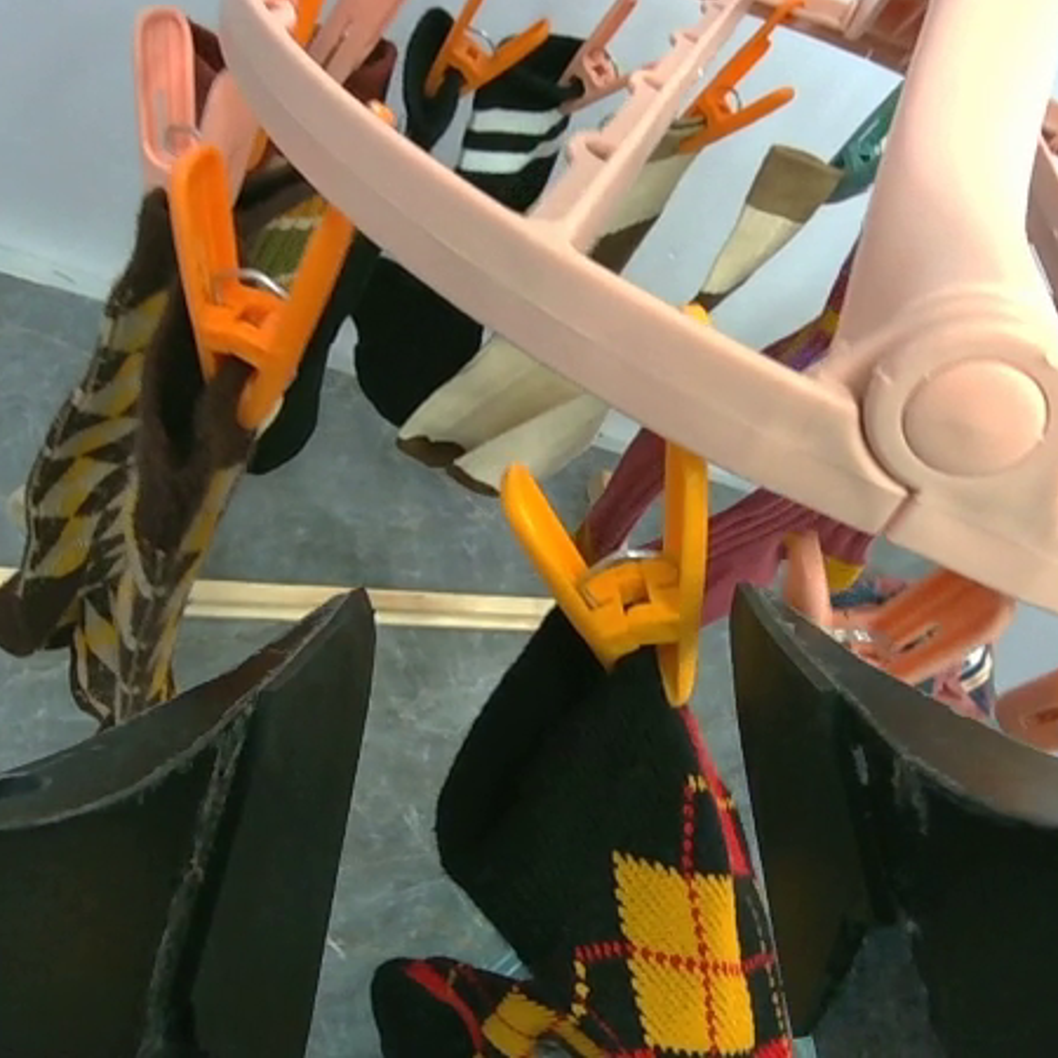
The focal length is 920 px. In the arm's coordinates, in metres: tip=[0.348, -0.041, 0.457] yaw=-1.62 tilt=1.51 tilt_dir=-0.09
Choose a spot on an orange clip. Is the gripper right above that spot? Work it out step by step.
Orange clip: at (478, 64)
Where the gripper would land: (122, 973)
Gap right in the picture ~ 0.004 m
Gap up in the picture ~ 0.266 m
Picture right, in the arm's axes = (cos(yaw), sin(yaw)) = (cos(-1.62), sin(-1.62)) = (-0.049, -0.999)
Picture up, in the arm's axes = (-sin(yaw), cos(yaw)) = (0.999, -0.049)
Move = gap right * picture right + gap up * picture up = 0.004 * (-0.049, -0.999) + 0.266 * (0.999, -0.049) = (0.266, -0.017) m
Target = tip + move = (0.348, -0.041) + (0.266, -0.017) = (0.614, -0.058) m
Distance to move = sqrt(0.266**2 + (-0.017)**2) = 0.267 m
Lined up (within 0.02 m)? 0.267 >= 0.02, so no
